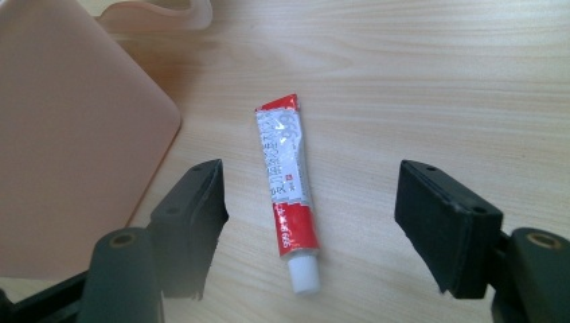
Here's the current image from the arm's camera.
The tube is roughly 2.2 centimeters across.
